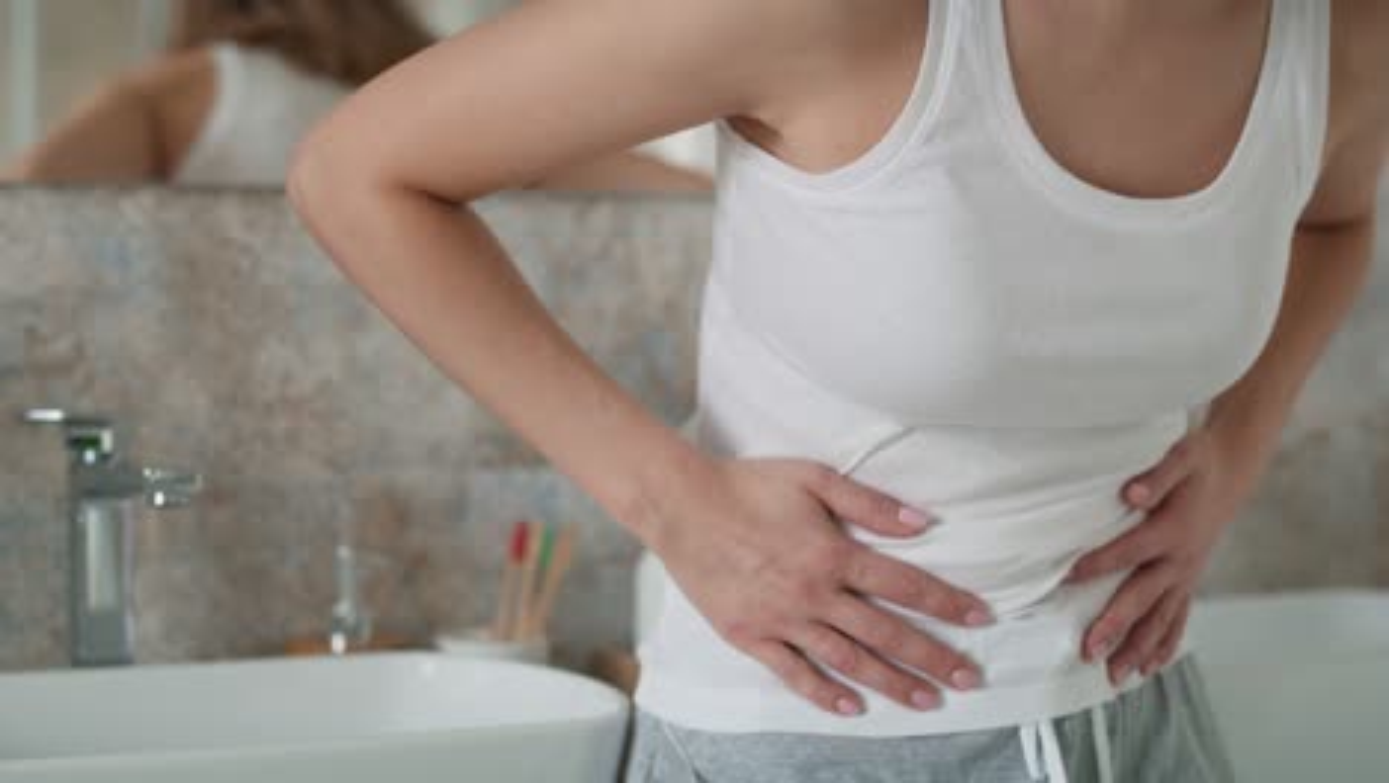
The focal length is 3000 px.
The real-world length of the chrome faucet comes to approximately 0.2 m.
In camera coordinates, the cup of toothbrushes has a depth of 2.3 m.
From the viewpoint of this photo, the chrome faucet is 2.2 m away.
